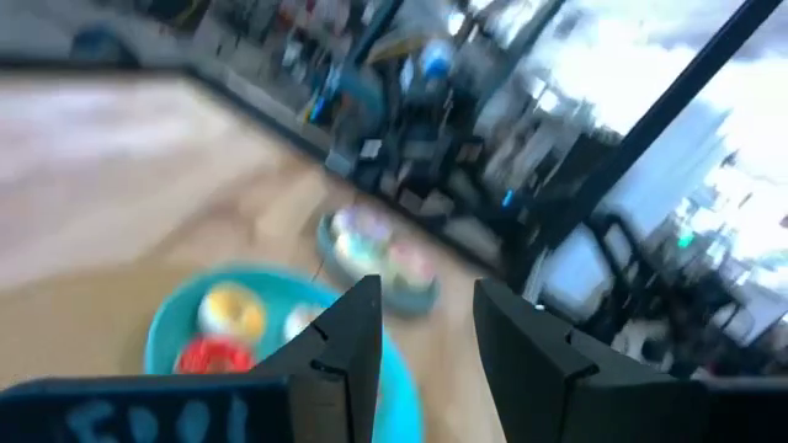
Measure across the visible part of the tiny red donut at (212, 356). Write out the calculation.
Physical span ≈ 4.1 cm
Edge pixels: (181, 355), (251, 355)
Span in pixels = 251 − 181 = 70 px
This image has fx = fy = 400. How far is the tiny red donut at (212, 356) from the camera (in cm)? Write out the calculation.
Distance = focal length × physical span ÷ span in pixels = 400 × 4.1 ÷ 70 = 23.4 cm
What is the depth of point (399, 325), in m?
0.433
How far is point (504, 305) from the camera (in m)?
0.089
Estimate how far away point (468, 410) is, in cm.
38.0
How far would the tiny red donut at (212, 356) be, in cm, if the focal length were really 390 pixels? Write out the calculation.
Distance = focal length × physical span ÷ span in pixels = 390 × 4.1 ÷ 70 = 22.8 cm
